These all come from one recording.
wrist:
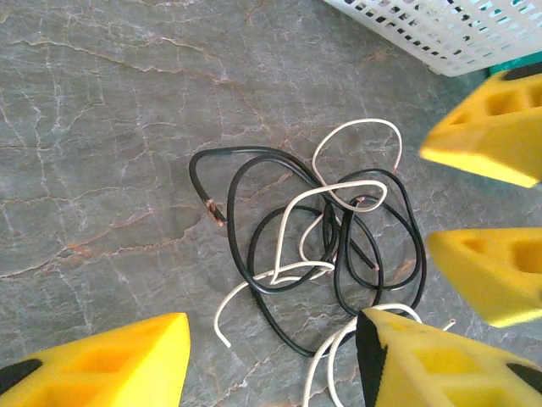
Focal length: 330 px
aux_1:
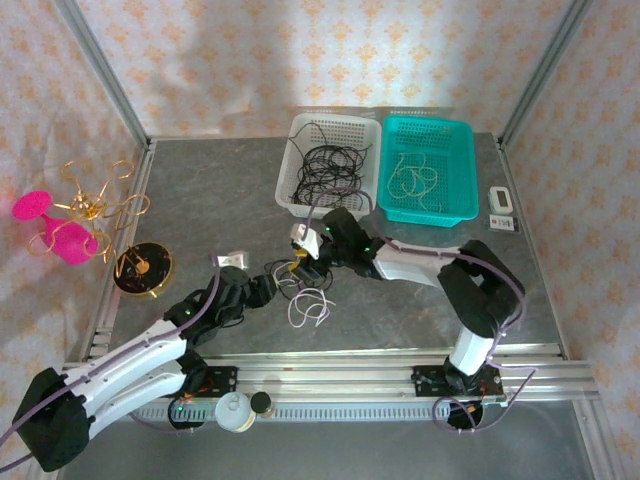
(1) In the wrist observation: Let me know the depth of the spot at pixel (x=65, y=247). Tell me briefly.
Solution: Roughly 13.9cm from the viewpoint.
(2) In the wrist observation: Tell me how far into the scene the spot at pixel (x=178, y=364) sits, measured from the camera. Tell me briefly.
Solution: It's about 8.6cm away.
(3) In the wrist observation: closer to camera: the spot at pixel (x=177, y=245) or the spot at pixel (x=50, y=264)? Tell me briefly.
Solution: The spot at pixel (x=50, y=264) is closest.
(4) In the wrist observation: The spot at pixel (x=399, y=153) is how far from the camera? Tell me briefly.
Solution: Its depth is about 25.9cm.
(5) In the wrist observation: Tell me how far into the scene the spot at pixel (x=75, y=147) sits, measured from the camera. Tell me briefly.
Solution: Roughly 15.1cm.
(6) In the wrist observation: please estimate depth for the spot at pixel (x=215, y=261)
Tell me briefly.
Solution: The depth is 16.8cm.
